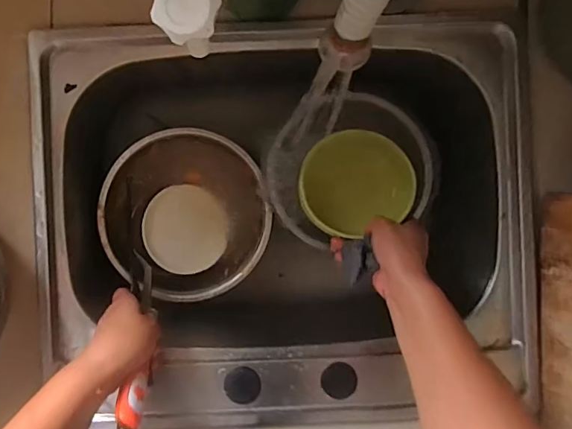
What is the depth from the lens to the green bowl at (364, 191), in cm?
55.8
